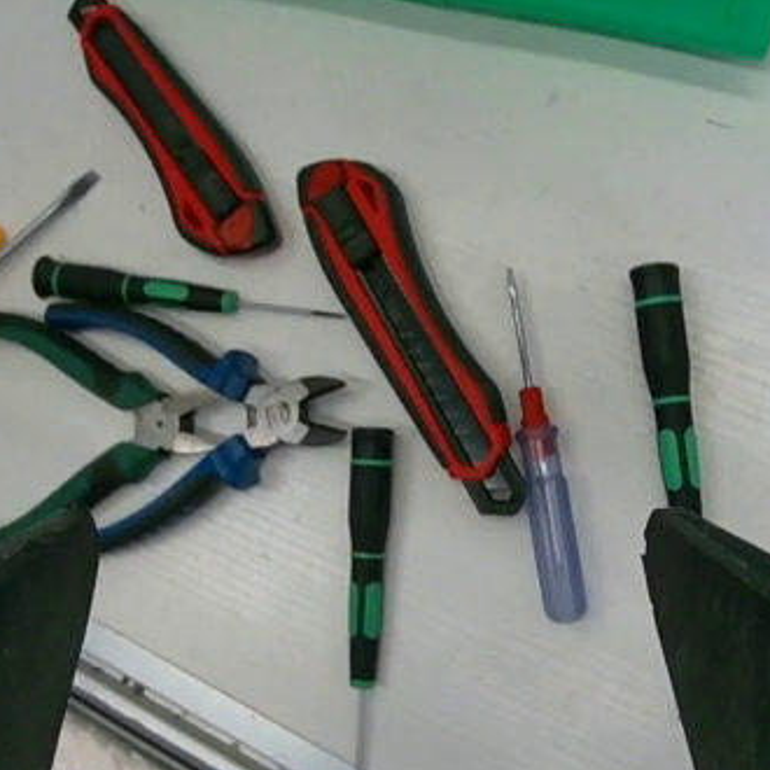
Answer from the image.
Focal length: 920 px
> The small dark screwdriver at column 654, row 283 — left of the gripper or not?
no
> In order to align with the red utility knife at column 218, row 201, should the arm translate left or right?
left
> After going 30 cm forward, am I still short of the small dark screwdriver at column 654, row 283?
no
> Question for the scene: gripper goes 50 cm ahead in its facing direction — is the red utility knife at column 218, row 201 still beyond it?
no
